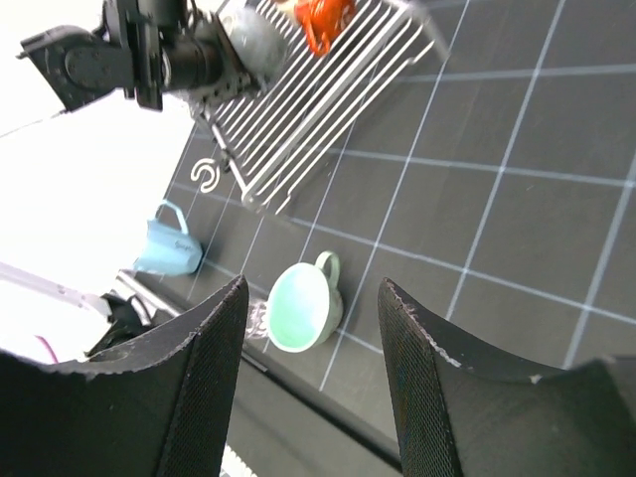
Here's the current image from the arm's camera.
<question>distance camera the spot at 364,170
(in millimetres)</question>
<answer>495 mm.</answer>
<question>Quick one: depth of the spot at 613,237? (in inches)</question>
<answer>12.3 in.</answer>
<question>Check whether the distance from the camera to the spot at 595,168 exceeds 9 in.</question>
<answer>Yes.</answer>
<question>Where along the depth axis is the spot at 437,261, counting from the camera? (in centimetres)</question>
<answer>40.0 cm.</answer>
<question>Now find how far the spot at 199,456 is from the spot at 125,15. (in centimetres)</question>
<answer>39.8 cm.</answer>
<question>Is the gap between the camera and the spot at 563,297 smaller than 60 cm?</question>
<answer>Yes.</answer>
